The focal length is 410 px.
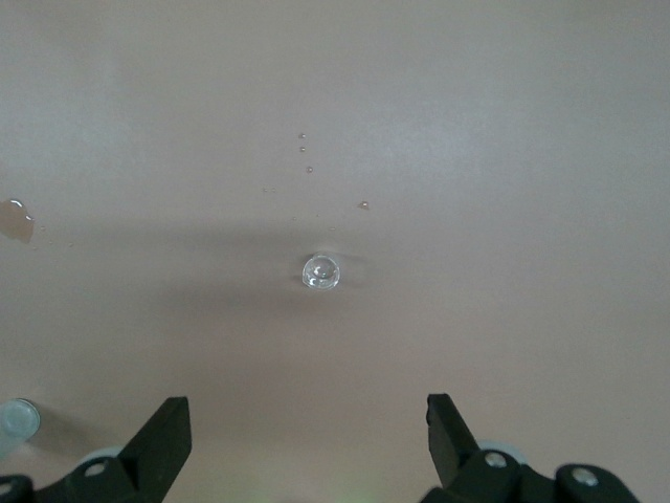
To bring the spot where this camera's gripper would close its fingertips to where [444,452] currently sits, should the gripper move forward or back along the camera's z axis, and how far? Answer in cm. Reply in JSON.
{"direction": "back", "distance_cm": 3.1}

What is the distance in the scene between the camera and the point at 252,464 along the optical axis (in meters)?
0.687

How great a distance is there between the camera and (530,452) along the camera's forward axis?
66.5cm

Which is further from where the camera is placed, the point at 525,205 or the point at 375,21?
the point at 525,205

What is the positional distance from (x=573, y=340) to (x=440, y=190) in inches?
12.46

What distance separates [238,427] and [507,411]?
443 mm

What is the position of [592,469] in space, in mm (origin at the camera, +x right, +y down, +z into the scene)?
(63, 54, 100)

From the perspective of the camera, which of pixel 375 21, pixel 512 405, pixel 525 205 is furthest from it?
pixel 512 405

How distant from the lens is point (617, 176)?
58.1 cm

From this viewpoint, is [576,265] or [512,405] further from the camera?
[512,405]

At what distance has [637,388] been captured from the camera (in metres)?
0.638

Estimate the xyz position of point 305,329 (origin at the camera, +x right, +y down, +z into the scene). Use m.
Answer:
(-0.051, 0.120, 0.640)

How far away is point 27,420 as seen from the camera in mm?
662

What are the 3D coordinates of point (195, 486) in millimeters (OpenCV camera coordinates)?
(-248, 406, 698)

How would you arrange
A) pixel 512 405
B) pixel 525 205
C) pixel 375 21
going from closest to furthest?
pixel 375 21 < pixel 525 205 < pixel 512 405

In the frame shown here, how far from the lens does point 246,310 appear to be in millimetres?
638

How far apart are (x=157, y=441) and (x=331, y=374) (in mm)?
548

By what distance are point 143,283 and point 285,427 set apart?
328mm

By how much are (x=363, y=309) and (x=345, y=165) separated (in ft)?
0.727

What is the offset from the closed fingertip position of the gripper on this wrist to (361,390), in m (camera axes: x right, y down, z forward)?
(0.050, 0.162, 0.491)

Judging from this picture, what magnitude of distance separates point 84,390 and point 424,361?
566 mm

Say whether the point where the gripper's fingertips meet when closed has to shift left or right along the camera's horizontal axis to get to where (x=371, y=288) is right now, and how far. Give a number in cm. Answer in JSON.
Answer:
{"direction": "right", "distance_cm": 6.2}

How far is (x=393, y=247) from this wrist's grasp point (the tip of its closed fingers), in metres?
0.463

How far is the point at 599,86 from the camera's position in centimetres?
56.0

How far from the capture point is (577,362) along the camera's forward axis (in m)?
0.634

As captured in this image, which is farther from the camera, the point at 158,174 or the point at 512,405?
the point at 512,405

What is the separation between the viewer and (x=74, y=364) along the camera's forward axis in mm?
665
